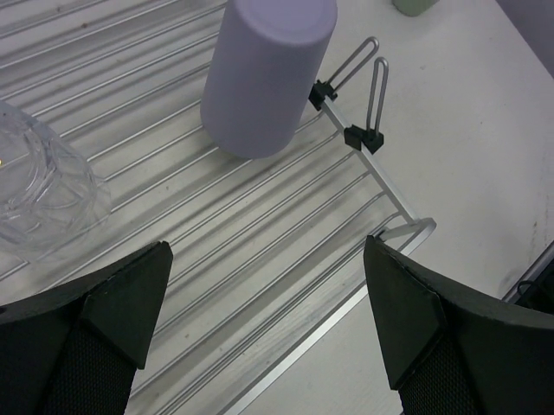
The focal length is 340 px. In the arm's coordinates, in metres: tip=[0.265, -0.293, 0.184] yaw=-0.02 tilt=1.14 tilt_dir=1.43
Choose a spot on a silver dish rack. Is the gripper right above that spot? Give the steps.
Silver dish rack: pixel (266, 235)
Where the gripper would land: (223, 288)
Offset right in the image ≈ 0.039 m
Offset up in the image ≈ 0.051 m
Image right, in the arm's axes = (cos(yaw), sin(yaw)) = (cos(-0.02), sin(-0.02)) = (1.000, -0.020)
Image up, in the arm's axes = (-sin(yaw), cos(yaw)) = (0.020, 1.000)
Move = offset right × image right + offset up × image up = 0.039 × (1.000, -0.020) + 0.051 × (0.020, 1.000) = (0.040, 0.050) m
Target = tip + move = (0.265, -0.293) + (0.040, 0.050) = (0.305, -0.243) m
Distance to move = √(0.040² + 0.050²) = 0.064 m
Lined up (within 0.02 m)? 0.064 ≥ 0.02, so no
